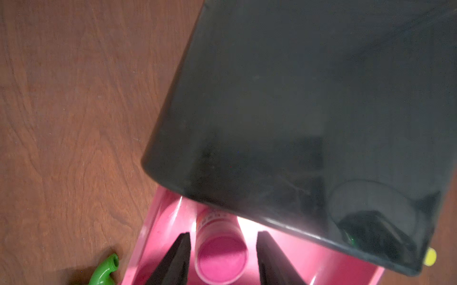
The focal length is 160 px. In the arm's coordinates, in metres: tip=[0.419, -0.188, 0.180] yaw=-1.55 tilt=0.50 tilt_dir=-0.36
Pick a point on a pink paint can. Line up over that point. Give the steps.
Pink paint can: pixel (221, 248)
Spot straight below the gripper: (224, 233)
Error right in the image ≈ -0.001 m
Error up in the image ≈ -0.009 m
Image right, in the arm's axes = (cos(yaw), sin(yaw)) = (cos(-1.55), sin(-1.55)) = (0.021, -1.000)
Image up, in the arm's axes = (-sin(yaw), cos(yaw)) = (1.000, 0.021)
Move = error right × image right + error up × image up = -0.001 × (0.021, -1.000) + (-0.009) × (1.000, 0.021) = (-0.009, 0.001) m
Target = tip + move = (0.419, -0.188) + (-0.009, 0.001) = (0.410, -0.187) m
Distance to move = √((-0.009)² + 0.001²) = 0.009 m
Lined up already (within 0.02 m)? 0.009 < 0.02, so yes
